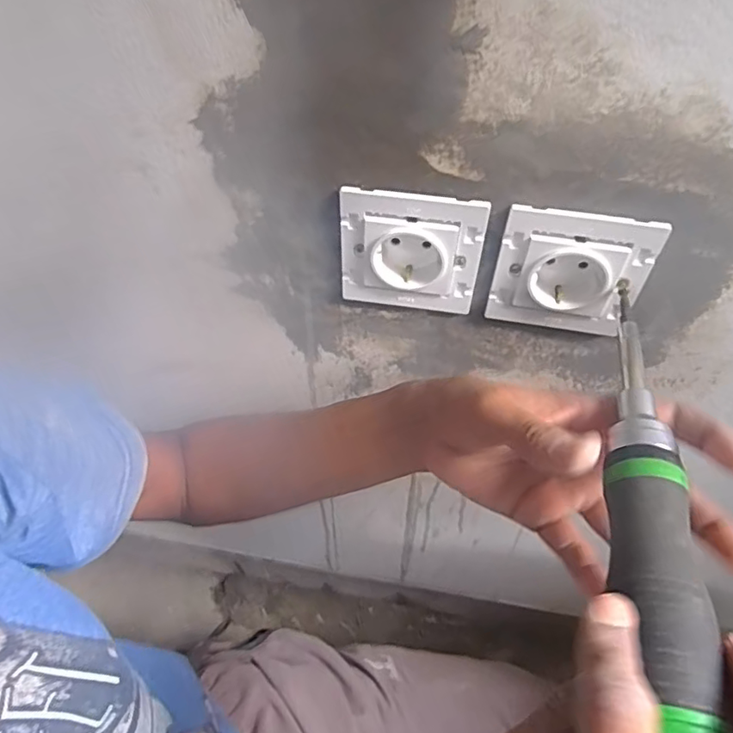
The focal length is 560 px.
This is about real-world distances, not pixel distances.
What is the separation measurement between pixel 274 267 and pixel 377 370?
4.48 inches

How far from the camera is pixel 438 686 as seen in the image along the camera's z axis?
0.57 meters

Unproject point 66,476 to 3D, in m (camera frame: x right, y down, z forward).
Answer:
(-0.162, 0.059, 0.301)

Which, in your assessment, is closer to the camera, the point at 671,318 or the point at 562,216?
the point at 562,216

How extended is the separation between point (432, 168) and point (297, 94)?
0.08m

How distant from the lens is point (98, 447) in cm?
33.2

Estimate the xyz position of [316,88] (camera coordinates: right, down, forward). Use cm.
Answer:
(-2.5, -13.7, 27.4)

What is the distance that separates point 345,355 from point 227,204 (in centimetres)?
14.1

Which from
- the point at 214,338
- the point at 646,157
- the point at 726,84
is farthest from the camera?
the point at 214,338

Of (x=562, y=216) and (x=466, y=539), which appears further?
(x=466, y=539)

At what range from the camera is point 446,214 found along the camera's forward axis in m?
0.31

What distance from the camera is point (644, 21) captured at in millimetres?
228

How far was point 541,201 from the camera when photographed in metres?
0.30

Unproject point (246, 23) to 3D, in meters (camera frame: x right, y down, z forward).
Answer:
(-0.055, -0.158, 0.257)

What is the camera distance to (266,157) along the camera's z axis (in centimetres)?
30.6

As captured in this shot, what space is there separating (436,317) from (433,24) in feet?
0.57

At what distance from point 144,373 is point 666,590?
42.0 centimetres

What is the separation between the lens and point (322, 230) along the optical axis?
0.34 m

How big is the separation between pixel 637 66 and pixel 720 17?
32 millimetres

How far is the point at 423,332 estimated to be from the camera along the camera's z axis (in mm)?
386

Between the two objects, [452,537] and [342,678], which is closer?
[342,678]

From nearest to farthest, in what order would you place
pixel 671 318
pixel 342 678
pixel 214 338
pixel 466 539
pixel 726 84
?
pixel 726 84, pixel 671 318, pixel 214 338, pixel 342 678, pixel 466 539

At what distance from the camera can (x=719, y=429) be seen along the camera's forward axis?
24.9 cm
